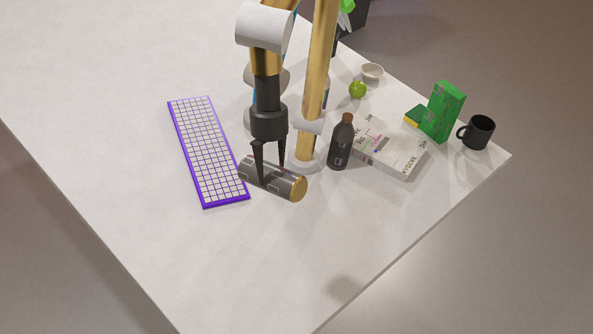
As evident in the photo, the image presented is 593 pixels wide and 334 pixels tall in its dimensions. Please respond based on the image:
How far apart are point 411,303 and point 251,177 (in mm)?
1389

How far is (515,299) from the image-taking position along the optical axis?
7.302ft

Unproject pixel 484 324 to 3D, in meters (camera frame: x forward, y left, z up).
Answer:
(2.130, -0.750, -0.626)

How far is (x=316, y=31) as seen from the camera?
1175 millimetres

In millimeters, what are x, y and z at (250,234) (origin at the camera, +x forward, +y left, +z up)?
(1363, 117, -173)

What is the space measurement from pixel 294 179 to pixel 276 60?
218 mm

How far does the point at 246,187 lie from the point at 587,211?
1.949 meters

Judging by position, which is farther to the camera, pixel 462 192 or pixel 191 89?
pixel 191 89

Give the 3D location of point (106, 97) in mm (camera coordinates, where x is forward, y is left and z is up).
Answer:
(1654, 589, 214)

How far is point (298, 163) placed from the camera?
1505mm

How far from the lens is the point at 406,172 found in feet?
5.022

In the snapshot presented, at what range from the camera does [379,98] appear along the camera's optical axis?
180.1 centimetres

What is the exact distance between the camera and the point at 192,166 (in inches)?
58.36

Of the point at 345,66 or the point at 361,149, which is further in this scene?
the point at 345,66

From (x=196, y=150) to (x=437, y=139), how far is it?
74.1cm

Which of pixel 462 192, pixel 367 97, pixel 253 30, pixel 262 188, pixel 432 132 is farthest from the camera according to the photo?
pixel 367 97

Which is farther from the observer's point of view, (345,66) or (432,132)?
(345,66)

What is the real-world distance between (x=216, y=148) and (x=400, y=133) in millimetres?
562

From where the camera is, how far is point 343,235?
4.575 feet

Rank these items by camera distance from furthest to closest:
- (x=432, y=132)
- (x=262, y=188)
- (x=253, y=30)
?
(x=432, y=132), (x=262, y=188), (x=253, y=30)

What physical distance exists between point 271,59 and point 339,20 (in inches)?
38.97

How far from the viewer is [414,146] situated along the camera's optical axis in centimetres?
160.9

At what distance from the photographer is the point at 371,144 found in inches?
62.76
